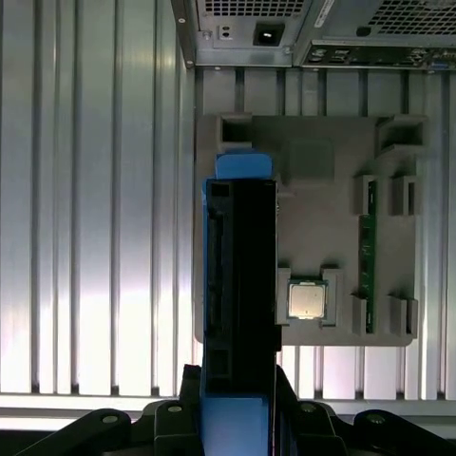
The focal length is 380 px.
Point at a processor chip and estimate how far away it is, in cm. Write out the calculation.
Pixel: (307, 300)
Endpoints: (288, 299), (325, 301)
Size in the image = sqrt((325 - 288)^2 + (301 - 299)^2) = 37 px
Physical size: about 3.3 cm
Distance = focal length * physical size / size in the image = 380 * 3.3 / 37 = 33.9 cm
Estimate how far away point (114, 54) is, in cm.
36.2
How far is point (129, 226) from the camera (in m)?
0.37
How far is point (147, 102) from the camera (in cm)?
36.3
